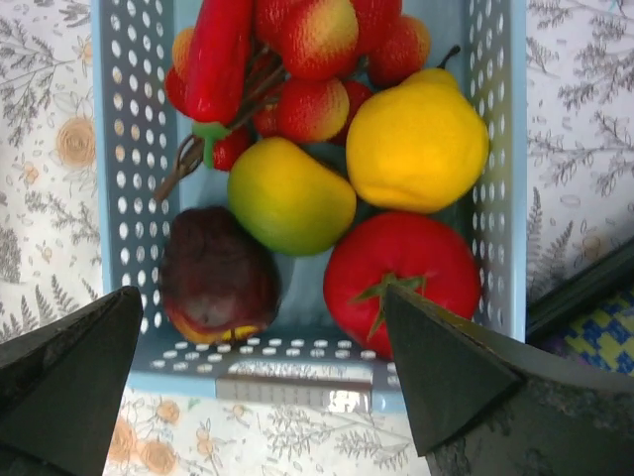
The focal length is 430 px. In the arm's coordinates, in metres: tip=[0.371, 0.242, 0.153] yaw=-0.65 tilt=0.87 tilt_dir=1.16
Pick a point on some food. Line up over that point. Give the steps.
Food: pixel (220, 277)
Going straight down, the gripper lands at: (322, 262)
Error right in the image ≈ -0.046 m
Error up in the image ≈ -0.002 m
Image right, in the arm's axes = (cos(yaw), sin(yaw)) = (cos(-0.65), sin(-0.65)) = (0.796, -0.605)
Image up, in the arm's axes = (-sin(yaw), cos(yaw)) = (0.605, 0.796)
Move = error right × image right + error up × image up = -0.046 × (0.796, -0.605) + (-0.002) × (0.605, 0.796) = (-0.038, 0.026) m
New position = tip + move = (0.371, 0.242) + (-0.038, 0.026) = (0.333, 0.268) m
Length of the move = √((-0.038)² + 0.026²) = 0.046 m
Already lined up (within 0.02 m)? 0.046 ≥ 0.02, so no
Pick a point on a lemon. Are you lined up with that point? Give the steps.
Lemon: pixel (418, 141)
Going straight down, the gripper lands at: (322, 262)
Error right in the image ≈ 0.056 m
Error up in the image ≈ 0.064 m
Image right, in the arm's axes = (cos(yaw), sin(yaw)) = (cos(-0.65), sin(-0.65)) = (0.796, -0.605)
Image up, in the arm's axes = (-sin(yaw), cos(yaw)) = (0.605, 0.796)
Move = error right × image right + error up × image up = 0.056 × (0.796, -0.605) + 0.064 × (0.605, 0.796) = (0.083, 0.017) m
New position = tip + move = (0.371, 0.242) + (0.083, 0.017) = (0.454, 0.259) m
Length of the move = √(0.083² + 0.017²) = 0.085 m
Lined up (within 0.02 m)? 0.085 ≥ 0.02, so no
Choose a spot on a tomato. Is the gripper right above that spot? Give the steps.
Tomato: pixel (400, 250)
Going straight down, the gripper lands at: (322, 262)
Error right in the image ≈ 0.048 m
Error up in the image ≈ 0.013 m
Image right, in the arm's axes = (cos(yaw), sin(yaw)) = (cos(-0.65), sin(-0.65)) = (0.796, -0.605)
Image up, in the arm's axes = (-sin(yaw), cos(yaw)) = (0.605, 0.796)
Move = error right × image right + error up × image up = 0.048 × (0.796, -0.605) + 0.013 × (0.605, 0.796) = (0.046, -0.019) m
New position = tip + move = (0.371, 0.242) + (0.046, -0.019) = (0.417, 0.223) m
Length of the move = √(0.046² + (-0.019)²) = 0.050 m
Lined up (within 0.02 m)? 0.050 ≥ 0.02, so no
